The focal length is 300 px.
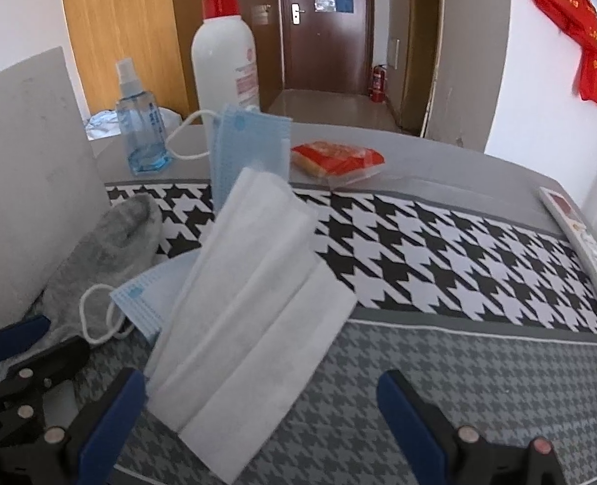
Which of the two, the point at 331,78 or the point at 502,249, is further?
the point at 331,78

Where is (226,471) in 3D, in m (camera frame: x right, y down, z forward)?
(-0.027, 0.093, 0.095)

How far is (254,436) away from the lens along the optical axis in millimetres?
108

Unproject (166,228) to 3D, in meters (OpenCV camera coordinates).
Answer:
(-0.099, -0.013, 0.215)

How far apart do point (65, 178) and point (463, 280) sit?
29.4 centimetres

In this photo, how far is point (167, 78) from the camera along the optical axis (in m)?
1.101

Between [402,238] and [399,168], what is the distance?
113 mm

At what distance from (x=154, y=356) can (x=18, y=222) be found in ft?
0.456

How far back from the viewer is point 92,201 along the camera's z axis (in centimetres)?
20.9

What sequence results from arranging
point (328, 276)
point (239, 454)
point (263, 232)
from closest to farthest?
point (239, 454)
point (263, 232)
point (328, 276)

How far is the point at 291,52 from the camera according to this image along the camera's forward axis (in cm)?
302.6

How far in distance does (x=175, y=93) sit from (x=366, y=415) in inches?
55.09

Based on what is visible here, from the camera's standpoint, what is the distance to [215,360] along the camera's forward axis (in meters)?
0.118

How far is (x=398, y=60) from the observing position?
2.390 meters

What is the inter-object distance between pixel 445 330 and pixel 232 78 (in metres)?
0.217

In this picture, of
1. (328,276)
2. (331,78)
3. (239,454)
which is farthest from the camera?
(331,78)

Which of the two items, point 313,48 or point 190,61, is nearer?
point 190,61

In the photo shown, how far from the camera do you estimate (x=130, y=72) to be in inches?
8.62

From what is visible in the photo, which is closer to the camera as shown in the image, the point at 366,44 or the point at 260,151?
the point at 260,151

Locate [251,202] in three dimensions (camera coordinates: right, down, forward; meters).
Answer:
(-0.022, -0.019, 0.143)

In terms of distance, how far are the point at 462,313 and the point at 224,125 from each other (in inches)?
6.76

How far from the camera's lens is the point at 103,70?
41.35 inches

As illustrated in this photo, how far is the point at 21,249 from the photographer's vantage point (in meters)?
0.142
